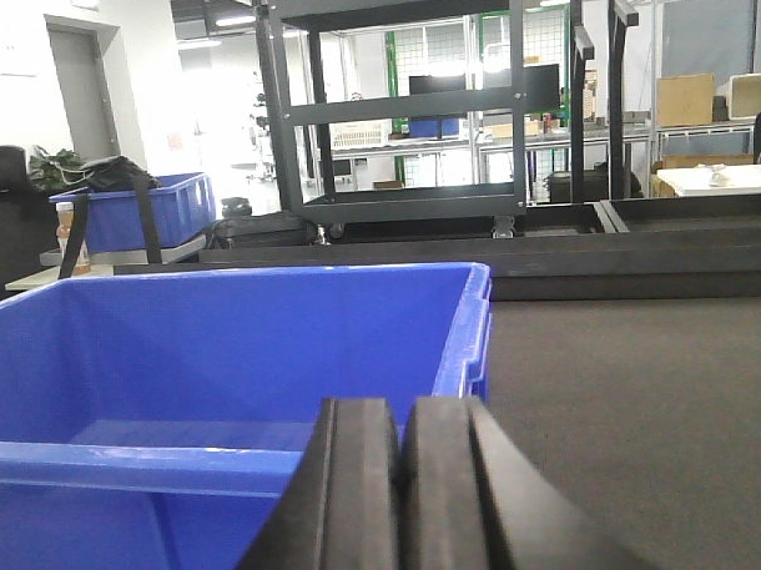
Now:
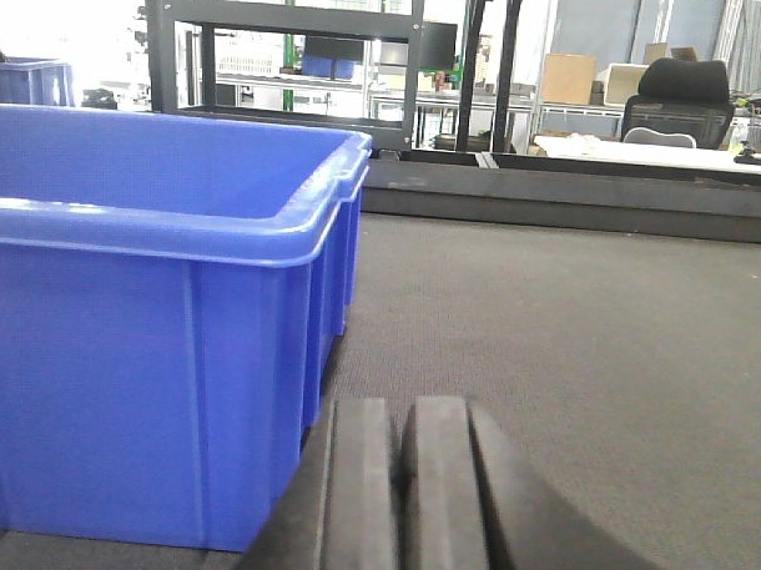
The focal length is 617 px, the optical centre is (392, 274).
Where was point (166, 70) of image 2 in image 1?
[290, 168]
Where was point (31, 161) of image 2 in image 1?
[195, 319]
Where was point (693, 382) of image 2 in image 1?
out of view
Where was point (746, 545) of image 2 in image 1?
out of view
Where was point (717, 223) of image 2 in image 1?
out of view
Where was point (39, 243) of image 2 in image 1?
[227, 491]
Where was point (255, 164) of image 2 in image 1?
[383, 303]
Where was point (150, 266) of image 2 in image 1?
hidden
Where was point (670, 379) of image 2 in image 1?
out of view
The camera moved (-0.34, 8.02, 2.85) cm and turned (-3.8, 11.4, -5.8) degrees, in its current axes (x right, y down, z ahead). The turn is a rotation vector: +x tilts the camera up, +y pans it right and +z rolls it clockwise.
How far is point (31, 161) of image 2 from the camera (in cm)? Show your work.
In image 1: (195, 319)
Lens distortion: small
With the camera's turn undone = (195, 319) rotated by (3.8, -11.4, 5.8) degrees = (47, 252)
Disparity in y = 252 - 161 = 91 px
Pixels from centre = 252 - 274 = -22 px
Depth = (focal length * move down - pixels from centre * move ahead) / disparity = (617 * 8.02 - (-22) * 2.85) / 91 = (4948.34 - (-62.7)) / 91 = 5011.04 / 91 = 55.1 cm
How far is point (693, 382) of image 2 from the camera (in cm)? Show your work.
In image 1: out of view, so can't triangulate
Estimated depth ≈ 50.7 cm
